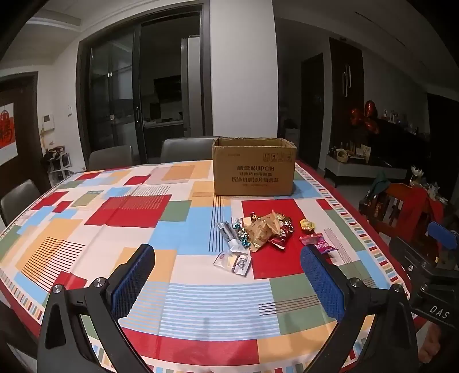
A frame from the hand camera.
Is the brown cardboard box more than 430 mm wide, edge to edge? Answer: Nope
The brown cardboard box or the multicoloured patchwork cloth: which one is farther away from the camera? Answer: brown cardboard box
